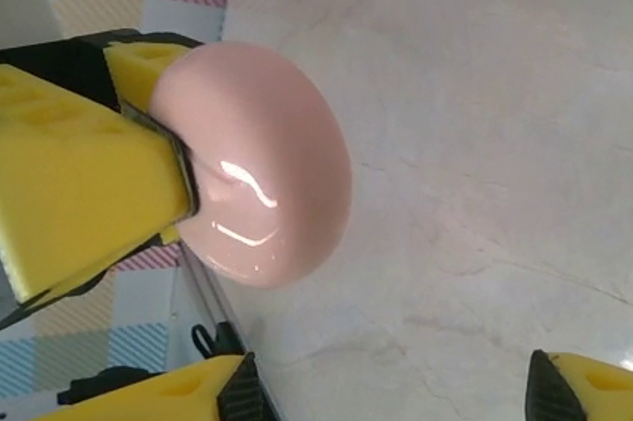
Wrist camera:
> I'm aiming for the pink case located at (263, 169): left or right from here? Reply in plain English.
That's left.
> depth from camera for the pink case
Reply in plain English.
4.0 inches.
